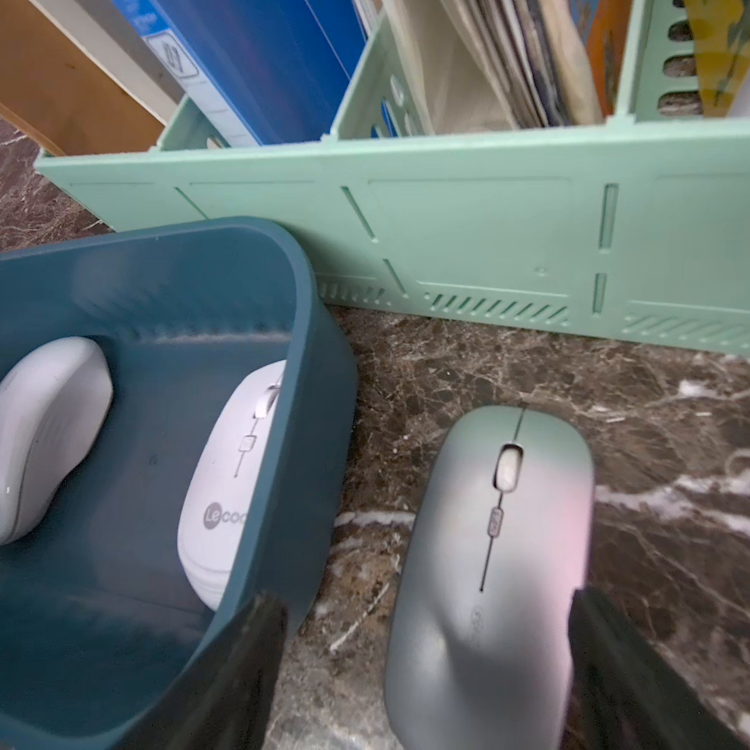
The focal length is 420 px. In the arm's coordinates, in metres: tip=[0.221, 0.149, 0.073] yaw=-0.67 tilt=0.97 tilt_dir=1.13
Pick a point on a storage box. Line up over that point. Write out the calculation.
Storage box: at (19, 635)
Going straight down, the gripper lands at: (462, 614)
Error right in the image: about -0.188 m
Error up in the image: about -0.010 m
Image right, in the arm's axes = (cos(yaw), sin(yaw)) = (cos(-0.67), sin(-0.67)) = (0.784, -0.621)
Image up, in the arm's axes = (-sin(yaw), cos(yaw)) = (0.621, 0.784)
Move = error right * image right + error up * image up = -0.188 * (0.784, -0.621) + (-0.010) * (0.621, 0.784) = (-0.154, 0.109) m
Target = tip + move = (0.221, 0.149) + (-0.154, 0.109) = (0.067, 0.258) m
Distance to move = sqrt((-0.154)^2 + 0.109^2) = 0.189 m
Lined up already (within 0.02 m)? 0.189 >= 0.02, so no
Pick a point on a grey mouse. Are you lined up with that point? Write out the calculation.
Grey mouse: at (494, 551)
Going straight down, the gripper lands at: (462, 614)
Error right in the image: about 0.011 m
Error up in the image: about 0.017 m
Image right, in the arm's axes = (cos(yaw), sin(yaw)) = (cos(-0.67), sin(-0.67)) = (0.784, -0.621)
Image up, in the arm's axes = (-sin(yaw), cos(yaw)) = (0.621, 0.784)
Move = error right * image right + error up * image up = 0.011 * (0.784, -0.621) + 0.017 * (0.621, 0.784) = (0.019, 0.006) m
Target = tip + move = (0.221, 0.149) + (0.019, 0.006) = (0.240, 0.155) m
Distance to move = sqrt(0.019^2 + 0.006^2) = 0.01992 m
Lined up (within 0.02 m)? 0.01992 < 0.02, so yes
